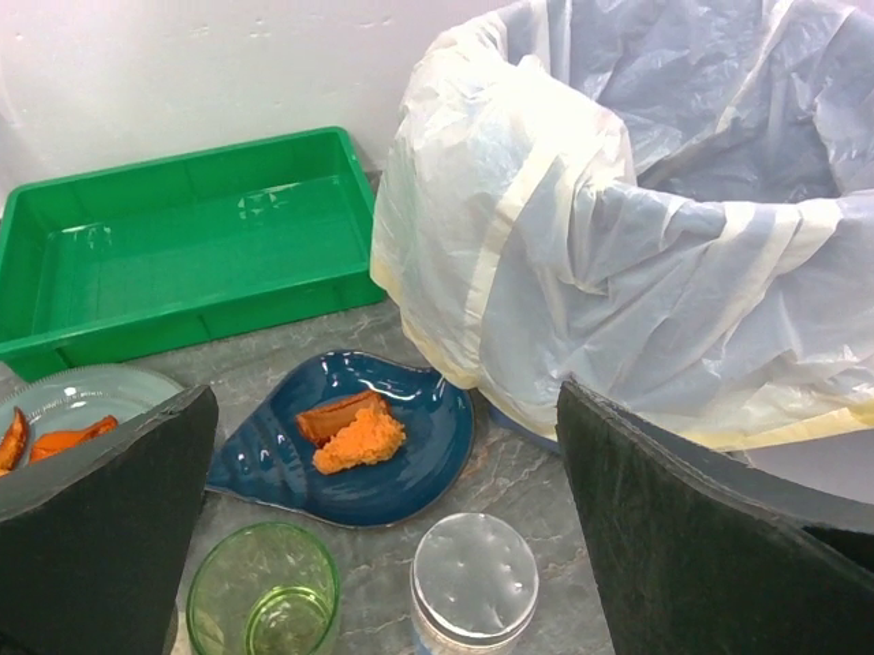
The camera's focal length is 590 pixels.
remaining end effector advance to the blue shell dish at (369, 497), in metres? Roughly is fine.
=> Roughly 0.10 m.
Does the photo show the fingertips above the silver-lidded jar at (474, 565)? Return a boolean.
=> True.
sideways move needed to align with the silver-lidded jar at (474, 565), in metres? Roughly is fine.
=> Estimate: 0.04 m right.
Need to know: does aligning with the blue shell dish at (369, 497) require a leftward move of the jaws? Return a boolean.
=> true
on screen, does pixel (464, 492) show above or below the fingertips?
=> Pixel (464, 492) appears below the fingertips in the image.
